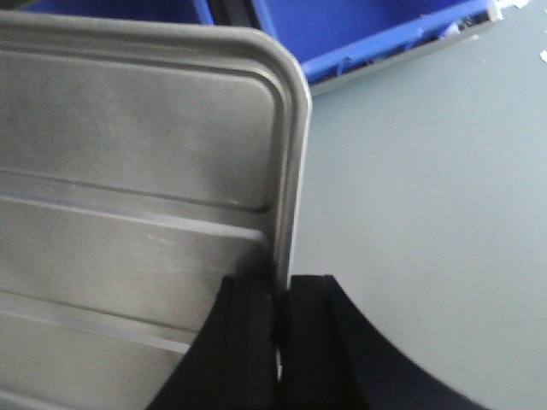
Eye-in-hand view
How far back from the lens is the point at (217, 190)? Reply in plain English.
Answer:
It's roughly 11.8 cm from the lens.
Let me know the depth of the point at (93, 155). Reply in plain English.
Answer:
Looks like 11.7 cm.
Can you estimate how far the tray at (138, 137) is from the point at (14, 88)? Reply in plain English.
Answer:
approx 3.6 cm
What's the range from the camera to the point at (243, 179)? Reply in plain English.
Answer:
Around 11.6 cm.
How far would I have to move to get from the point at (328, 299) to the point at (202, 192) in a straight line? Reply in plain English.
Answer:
About 4.5 cm, straight-line.
